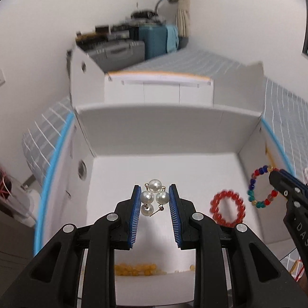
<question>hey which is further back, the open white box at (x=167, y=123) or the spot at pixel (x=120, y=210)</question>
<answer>open white box at (x=167, y=123)</answer>
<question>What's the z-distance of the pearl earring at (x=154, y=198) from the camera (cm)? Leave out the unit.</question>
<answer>12.2</answer>
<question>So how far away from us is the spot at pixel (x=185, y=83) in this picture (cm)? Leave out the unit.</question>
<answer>40.6</answer>
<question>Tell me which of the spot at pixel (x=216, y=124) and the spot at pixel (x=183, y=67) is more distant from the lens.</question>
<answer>spot at pixel (x=183, y=67)</answer>
